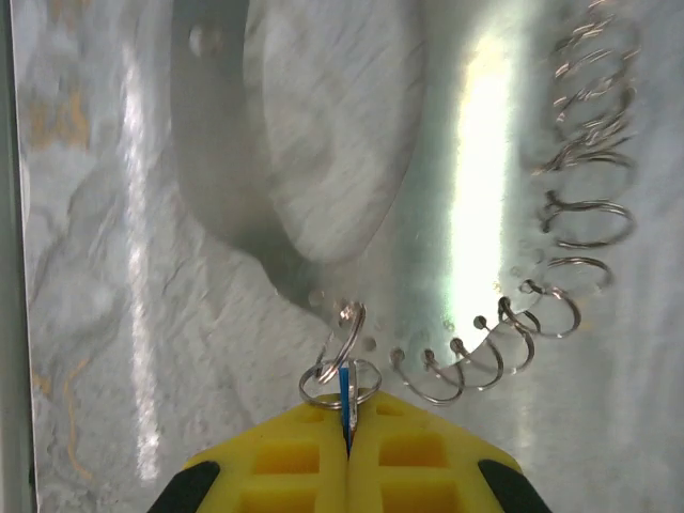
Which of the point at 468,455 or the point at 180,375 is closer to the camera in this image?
the point at 468,455

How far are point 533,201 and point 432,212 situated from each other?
0.113 feet

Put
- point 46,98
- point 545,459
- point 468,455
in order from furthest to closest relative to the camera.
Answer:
point 545,459, point 46,98, point 468,455

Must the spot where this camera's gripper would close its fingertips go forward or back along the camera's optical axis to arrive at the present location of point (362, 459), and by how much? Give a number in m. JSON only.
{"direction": "back", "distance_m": 0.029}

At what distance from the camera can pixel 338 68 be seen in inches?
4.92

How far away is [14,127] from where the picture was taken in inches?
4.53

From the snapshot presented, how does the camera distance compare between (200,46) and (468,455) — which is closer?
(468,455)

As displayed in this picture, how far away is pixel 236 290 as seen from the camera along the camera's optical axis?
0.402ft

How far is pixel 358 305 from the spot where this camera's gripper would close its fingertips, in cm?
4.0

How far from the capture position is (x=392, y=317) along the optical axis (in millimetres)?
129

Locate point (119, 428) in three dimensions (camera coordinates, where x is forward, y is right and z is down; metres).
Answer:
(0.119, -0.065, 0.049)

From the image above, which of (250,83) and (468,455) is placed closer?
(468,455)

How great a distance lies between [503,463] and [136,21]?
0.457ft

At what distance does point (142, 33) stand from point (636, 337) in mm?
182

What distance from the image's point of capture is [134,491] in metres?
0.120

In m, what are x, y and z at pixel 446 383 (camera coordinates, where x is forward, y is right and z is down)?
(0.132, 0.032, 0.040)

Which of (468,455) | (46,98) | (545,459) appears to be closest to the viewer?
(468,455)

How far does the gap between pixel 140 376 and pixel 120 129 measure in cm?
7.1

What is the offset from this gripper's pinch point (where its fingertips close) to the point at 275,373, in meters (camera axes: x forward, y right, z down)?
(0.031, -0.021, -0.001)

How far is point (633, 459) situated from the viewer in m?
0.141

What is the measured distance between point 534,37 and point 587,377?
11.3 centimetres

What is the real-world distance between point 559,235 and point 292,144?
90mm

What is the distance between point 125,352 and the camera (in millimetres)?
119

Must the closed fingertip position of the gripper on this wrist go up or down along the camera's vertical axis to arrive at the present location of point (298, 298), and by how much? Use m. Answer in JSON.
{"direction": "up", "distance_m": 0.023}

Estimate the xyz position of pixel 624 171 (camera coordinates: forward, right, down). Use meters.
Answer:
(0.138, 0.094, -0.029)

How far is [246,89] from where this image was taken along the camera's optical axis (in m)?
0.122

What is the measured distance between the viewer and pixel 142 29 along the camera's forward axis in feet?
0.385
